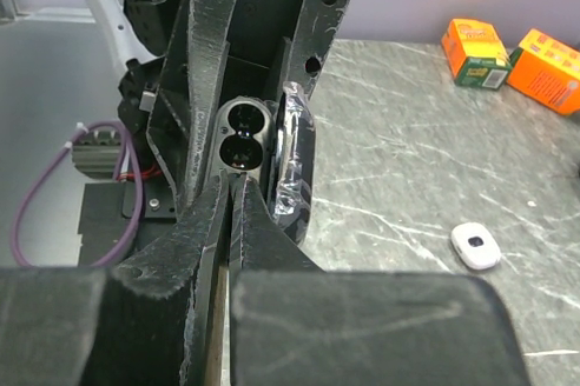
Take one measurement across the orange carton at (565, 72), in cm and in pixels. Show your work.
True size ≈ 9.3 cm
Endpoints: (548, 106), (577, 51)
Apparent size = √((577 − 548)² + (106 − 51)²) = 62 px
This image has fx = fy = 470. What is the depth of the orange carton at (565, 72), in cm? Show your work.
Depth = focal length × true size ÷ apparent size = 470 × 9.3 ÷ 62 = 70.5 cm
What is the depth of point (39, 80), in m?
0.64
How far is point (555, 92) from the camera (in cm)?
70.9
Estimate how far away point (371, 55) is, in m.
0.77
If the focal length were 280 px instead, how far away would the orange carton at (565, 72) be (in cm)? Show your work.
Depth = focal length × true size ÷ apparent size = 280 × 9.3 ÷ 62 = 42.0 cm
